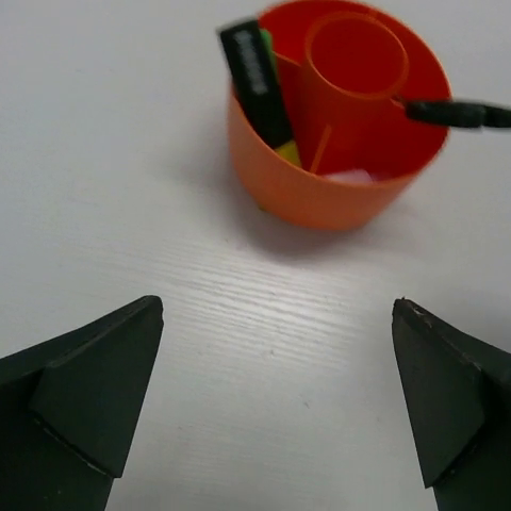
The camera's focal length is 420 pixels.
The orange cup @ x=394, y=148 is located 8 in from the end effector's fingertips.
